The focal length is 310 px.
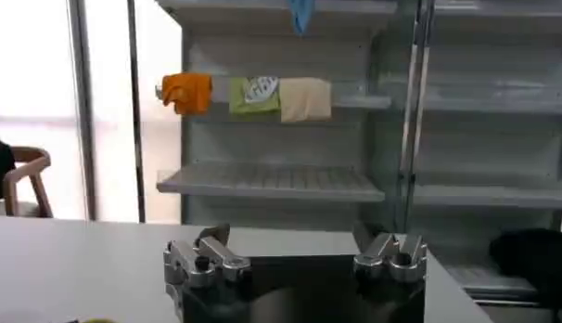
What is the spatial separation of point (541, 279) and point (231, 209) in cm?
133.8

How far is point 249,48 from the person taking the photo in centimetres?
150.2

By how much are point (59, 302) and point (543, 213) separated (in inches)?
78.14

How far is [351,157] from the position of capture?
1543mm

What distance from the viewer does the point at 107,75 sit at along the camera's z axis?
177.8 cm

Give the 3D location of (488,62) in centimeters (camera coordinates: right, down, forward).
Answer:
(98.3, -46.8, 143.4)

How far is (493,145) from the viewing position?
1.498 meters

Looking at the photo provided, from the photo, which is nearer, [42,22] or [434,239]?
[434,239]

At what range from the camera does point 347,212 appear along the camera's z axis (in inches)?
61.05

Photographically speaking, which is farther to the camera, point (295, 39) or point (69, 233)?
point (295, 39)

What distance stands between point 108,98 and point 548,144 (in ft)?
7.789

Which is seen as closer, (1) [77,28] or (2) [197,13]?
(2) [197,13]

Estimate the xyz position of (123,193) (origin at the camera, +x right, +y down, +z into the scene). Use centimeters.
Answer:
(-97.0, 19.7, 189.8)

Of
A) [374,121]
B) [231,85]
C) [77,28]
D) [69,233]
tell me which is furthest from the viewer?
[77,28]

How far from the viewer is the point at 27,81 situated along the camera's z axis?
71.70 inches

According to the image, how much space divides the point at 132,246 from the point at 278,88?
760 millimetres

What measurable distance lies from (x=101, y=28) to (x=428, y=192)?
74.67 inches

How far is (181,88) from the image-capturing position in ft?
3.782

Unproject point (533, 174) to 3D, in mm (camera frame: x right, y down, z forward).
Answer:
(1280, 68, 1520)

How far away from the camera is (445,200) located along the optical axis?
119.4 centimetres

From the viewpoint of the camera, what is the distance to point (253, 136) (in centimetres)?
154.9

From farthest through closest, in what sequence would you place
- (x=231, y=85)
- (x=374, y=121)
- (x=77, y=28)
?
(x=77, y=28)
(x=374, y=121)
(x=231, y=85)

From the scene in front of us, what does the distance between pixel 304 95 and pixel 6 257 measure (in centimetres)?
92.5
